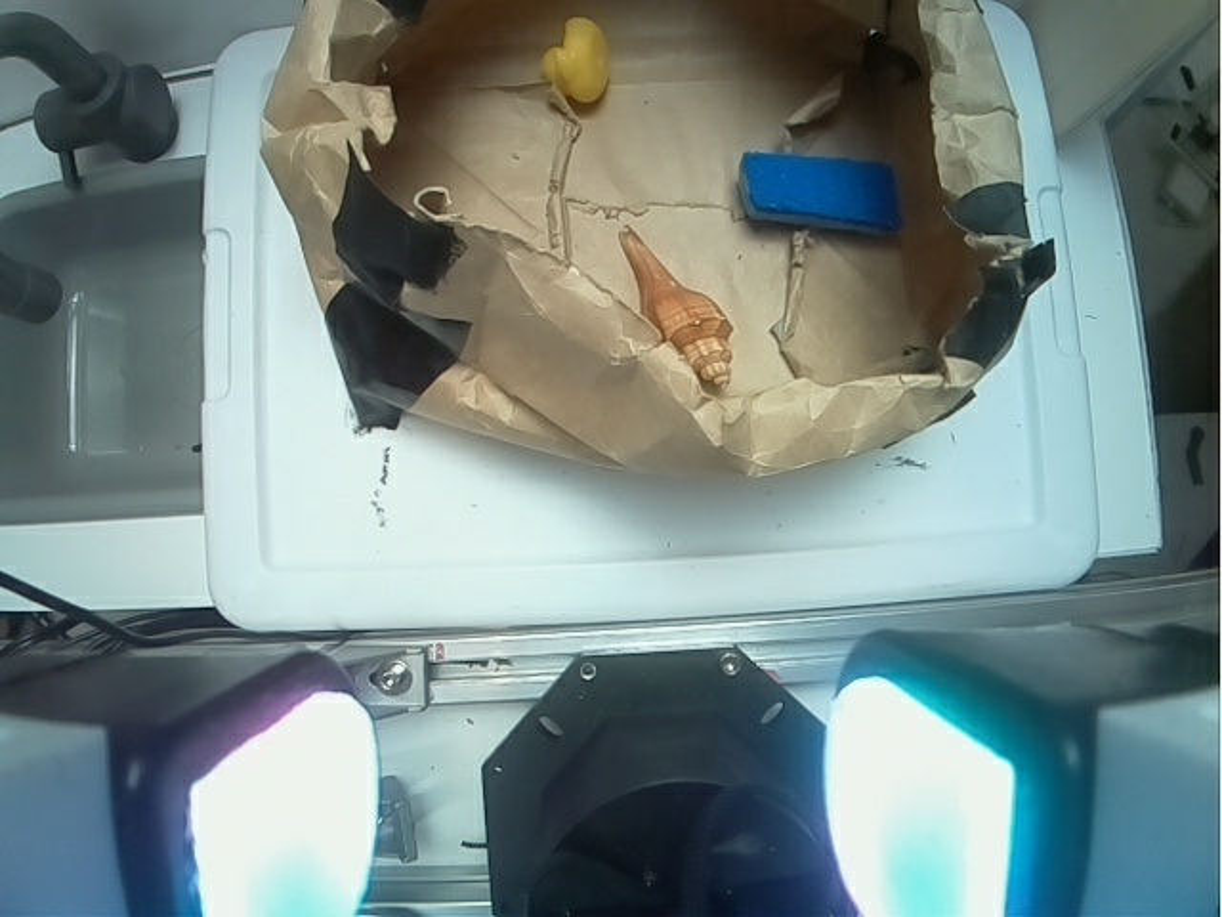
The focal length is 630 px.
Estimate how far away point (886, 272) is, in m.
0.283
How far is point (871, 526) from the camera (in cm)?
30.1
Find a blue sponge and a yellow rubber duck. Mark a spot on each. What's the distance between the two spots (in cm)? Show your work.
Blue sponge: pixel (818, 191), depth ≈ 27.6 cm
Yellow rubber duck: pixel (577, 58), depth ≈ 28.4 cm
Gap across the image ≈ 12.7 cm
Depth gap = 28.4 - 27.6 = 0.8 cm
Distance = √(gap across the image² + depth gap²) = √(12.7² + 0.8²) = 12.7 cm
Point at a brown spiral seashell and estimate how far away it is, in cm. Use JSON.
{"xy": [680, 316], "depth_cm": 27.3}
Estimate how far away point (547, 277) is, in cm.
18.1
